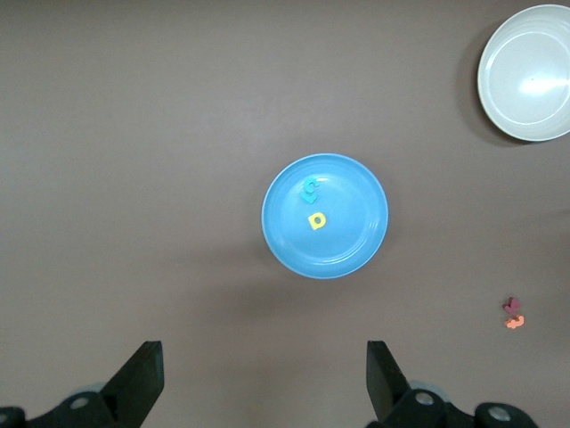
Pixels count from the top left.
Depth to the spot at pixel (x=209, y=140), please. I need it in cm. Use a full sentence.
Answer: The spot at pixel (x=209, y=140) is at a depth of 54.2cm.
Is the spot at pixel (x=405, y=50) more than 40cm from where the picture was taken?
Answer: Yes
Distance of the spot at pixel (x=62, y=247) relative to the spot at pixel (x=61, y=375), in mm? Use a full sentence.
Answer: In the real scene, the spot at pixel (x=61, y=375) and the spot at pixel (x=62, y=247) are separated by 226mm, point to point.
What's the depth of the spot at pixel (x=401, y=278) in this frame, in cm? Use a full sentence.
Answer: The camera is separated from the spot at pixel (x=401, y=278) by 58.2cm.
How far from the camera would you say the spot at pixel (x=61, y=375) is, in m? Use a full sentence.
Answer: The camera sees the spot at pixel (x=61, y=375) at a depth of 0.587m.
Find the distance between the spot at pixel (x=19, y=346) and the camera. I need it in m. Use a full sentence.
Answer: From the lens, the spot at pixel (x=19, y=346) is about 0.578m away.
